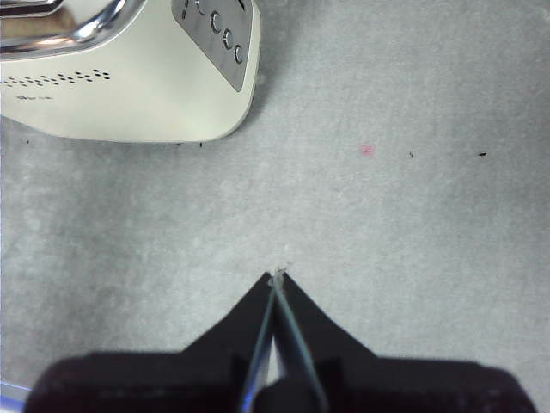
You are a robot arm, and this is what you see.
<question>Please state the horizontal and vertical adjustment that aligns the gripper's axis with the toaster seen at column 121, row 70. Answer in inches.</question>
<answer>Left 3.8 inches and up 2.5 inches</answer>
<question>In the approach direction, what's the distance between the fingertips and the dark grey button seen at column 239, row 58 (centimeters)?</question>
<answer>21.9 centimeters</answer>
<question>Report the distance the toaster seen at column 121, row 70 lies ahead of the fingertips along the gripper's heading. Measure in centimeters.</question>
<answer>13.2 centimeters</answer>
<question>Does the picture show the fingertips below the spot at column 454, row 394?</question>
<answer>No</answer>
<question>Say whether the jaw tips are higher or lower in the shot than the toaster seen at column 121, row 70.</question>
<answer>Lower</answer>
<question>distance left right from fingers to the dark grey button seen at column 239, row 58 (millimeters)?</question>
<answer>Left 33 millimeters</answer>
